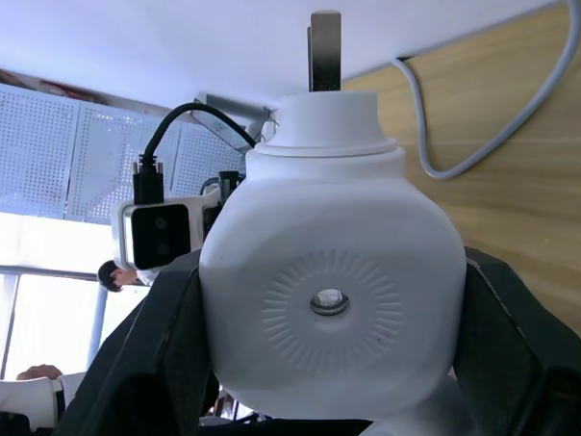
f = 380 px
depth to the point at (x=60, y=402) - 324 mm
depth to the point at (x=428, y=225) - 75 mm
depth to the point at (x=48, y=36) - 644 mm
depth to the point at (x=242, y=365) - 84 mm
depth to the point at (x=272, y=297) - 79 mm
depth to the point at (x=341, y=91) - 75 mm
